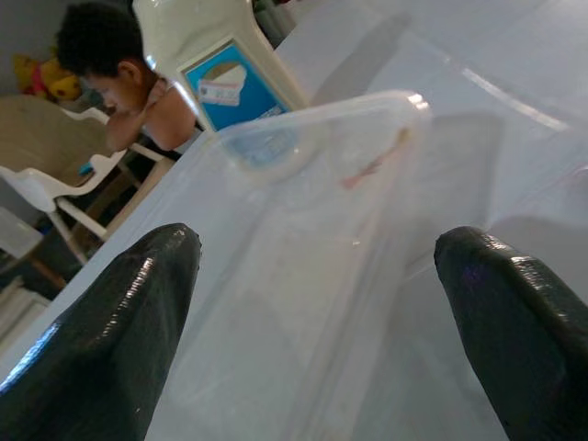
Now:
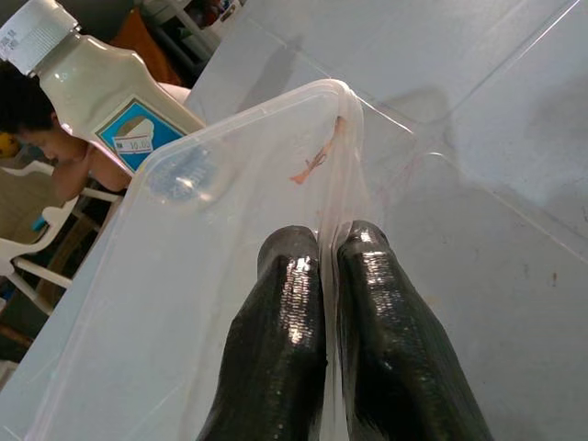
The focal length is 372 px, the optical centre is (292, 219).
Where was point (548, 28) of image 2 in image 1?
out of view
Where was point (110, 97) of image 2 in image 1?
[206, 33]
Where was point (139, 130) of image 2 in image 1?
[229, 76]
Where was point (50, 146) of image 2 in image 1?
[111, 94]
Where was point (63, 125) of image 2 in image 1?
[147, 57]
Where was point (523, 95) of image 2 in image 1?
out of view
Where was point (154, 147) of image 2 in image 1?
[240, 102]
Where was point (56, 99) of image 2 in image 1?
[146, 25]
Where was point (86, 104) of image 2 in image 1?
[179, 35]
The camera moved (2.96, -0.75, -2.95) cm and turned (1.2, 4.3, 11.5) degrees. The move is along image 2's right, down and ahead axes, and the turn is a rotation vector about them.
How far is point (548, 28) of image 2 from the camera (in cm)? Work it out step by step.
In image 1: out of view, so can't triangulate
Estimated depth: about 15.9 cm
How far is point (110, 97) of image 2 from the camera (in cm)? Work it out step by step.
In image 1: (206, 33)
Lens distortion: small
With the camera's turn undone = (206, 33) rotated by (-1.2, -4.3, -11.5) degrees = (142, 62)
Disparity in y = 62 - 97 = -35 px
Pixels from centre = 62 - 219 = -157 px
Depth = (focal length * move down - pixels from centre * move ahead) / disparity = (372 * (-0.75) - (-157) * (-2.95)) / (-35) = (-279 - 463.15) / (-35) = -742.15 / (-35) = 21.2 cm
